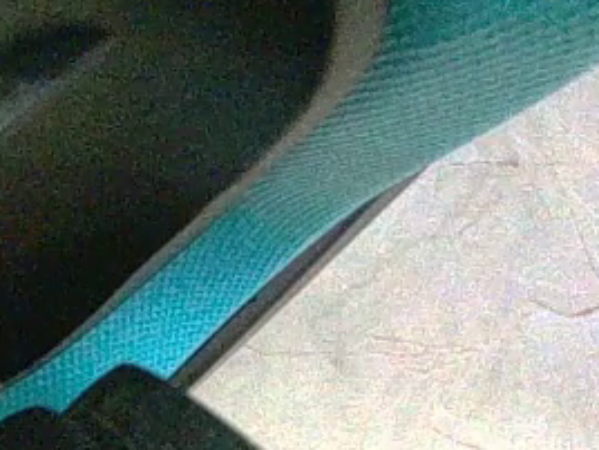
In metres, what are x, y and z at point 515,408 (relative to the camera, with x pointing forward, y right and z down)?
(0.290, 0.067, 0.058)

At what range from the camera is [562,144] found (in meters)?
0.307

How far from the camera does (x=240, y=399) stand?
259mm

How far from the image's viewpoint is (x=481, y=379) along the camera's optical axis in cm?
28.7

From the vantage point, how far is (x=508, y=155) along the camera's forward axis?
0.300 metres

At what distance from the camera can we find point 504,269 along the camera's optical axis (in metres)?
0.294

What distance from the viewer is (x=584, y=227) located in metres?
0.307

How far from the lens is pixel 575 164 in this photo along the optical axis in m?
0.308

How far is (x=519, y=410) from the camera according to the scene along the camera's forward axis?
11.43 inches

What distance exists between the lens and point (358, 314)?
0.275 metres
